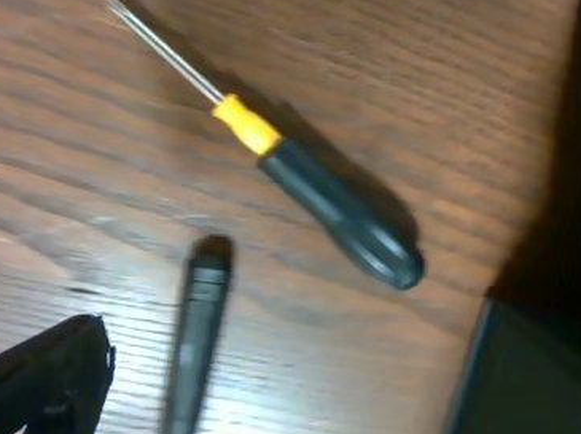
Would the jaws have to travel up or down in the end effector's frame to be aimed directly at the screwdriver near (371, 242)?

Down

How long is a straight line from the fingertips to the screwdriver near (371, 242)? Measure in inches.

About 3.7 in

